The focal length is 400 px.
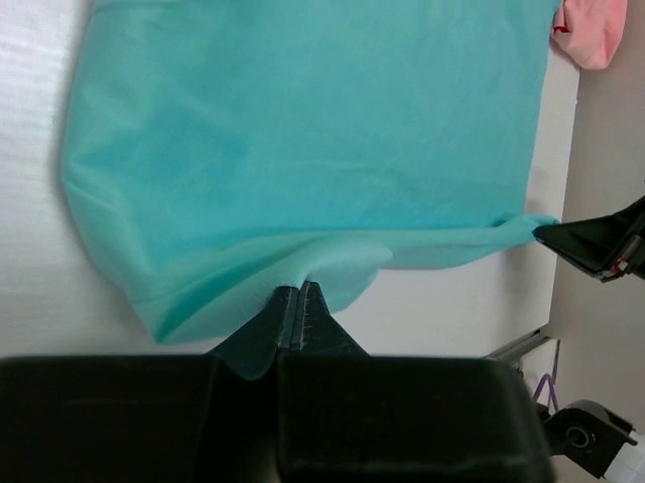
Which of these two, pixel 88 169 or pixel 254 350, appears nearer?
pixel 254 350

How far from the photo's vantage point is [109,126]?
0.533 ft

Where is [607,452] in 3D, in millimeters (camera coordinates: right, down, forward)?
(334, 237, 448)

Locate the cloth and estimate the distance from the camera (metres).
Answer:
[302,151], 0.245 metres

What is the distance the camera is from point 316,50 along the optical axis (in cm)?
24.0

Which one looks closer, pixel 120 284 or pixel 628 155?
pixel 120 284

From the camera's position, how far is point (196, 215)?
19.8cm

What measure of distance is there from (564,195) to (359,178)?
22.74 inches

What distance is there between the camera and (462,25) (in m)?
0.354

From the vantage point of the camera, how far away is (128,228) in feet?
0.563

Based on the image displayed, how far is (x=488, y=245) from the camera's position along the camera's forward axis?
0.434 m

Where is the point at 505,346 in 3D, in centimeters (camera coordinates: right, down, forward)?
(28.0, 14.9, 57.8)

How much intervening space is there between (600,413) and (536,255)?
23.8 centimetres

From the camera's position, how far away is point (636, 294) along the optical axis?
66.1 cm

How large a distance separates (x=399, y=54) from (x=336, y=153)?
10.2cm

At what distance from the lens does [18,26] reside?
14.7 centimetres

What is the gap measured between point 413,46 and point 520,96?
0.768 ft

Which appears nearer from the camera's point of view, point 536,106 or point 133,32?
point 133,32
